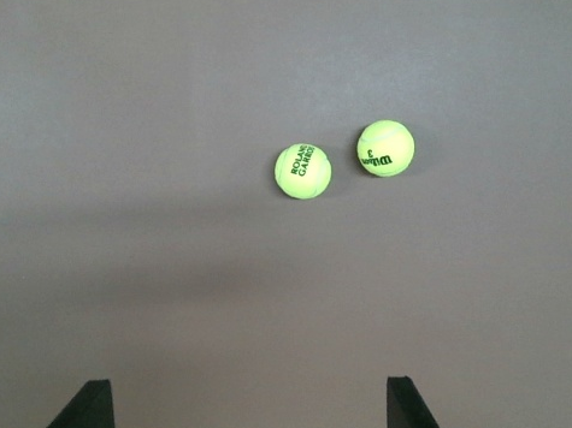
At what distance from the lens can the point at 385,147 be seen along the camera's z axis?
1.782ft

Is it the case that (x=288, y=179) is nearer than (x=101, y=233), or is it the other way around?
(x=288, y=179)

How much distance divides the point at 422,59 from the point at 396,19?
0.058 metres

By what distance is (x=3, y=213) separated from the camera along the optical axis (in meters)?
0.620

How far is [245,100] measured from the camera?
59.5cm

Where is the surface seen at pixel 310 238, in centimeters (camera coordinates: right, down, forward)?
(3.2, 3.3, 62.4)

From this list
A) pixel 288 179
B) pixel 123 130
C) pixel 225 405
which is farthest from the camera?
pixel 225 405

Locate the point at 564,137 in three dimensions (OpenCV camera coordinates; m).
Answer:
(0.357, -0.098, 0.599)

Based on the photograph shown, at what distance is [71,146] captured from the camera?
1.983 ft

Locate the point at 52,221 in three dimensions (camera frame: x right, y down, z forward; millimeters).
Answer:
(-315, 10, 621)

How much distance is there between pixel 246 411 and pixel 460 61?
55.6 centimetres

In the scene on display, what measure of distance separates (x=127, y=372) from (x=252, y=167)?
1.125 feet

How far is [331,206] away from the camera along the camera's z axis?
617 mm

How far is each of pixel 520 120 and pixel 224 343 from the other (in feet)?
1.614

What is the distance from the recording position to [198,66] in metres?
0.588

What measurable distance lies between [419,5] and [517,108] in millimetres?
180

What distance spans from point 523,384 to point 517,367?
1.10 inches

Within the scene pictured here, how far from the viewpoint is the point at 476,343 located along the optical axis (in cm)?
64.6

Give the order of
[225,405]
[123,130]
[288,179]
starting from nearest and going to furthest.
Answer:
1. [288,179]
2. [123,130]
3. [225,405]

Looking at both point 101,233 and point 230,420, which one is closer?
point 101,233

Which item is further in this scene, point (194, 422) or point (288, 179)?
point (194, 422)

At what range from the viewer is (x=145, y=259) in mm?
630

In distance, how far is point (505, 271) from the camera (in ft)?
2.062
